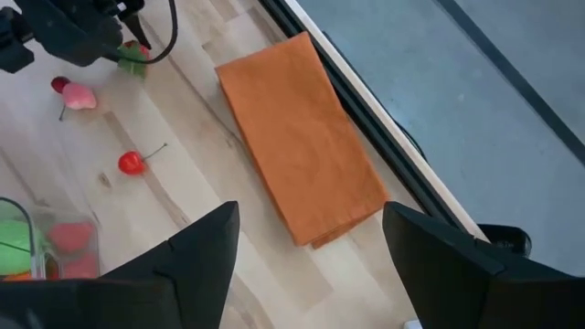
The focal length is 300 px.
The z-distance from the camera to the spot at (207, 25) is 0.38 m.
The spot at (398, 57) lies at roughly 1.37 m from the camera.
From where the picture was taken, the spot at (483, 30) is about 1.45 m away.
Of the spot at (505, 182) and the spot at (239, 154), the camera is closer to the spot at (239, 154).
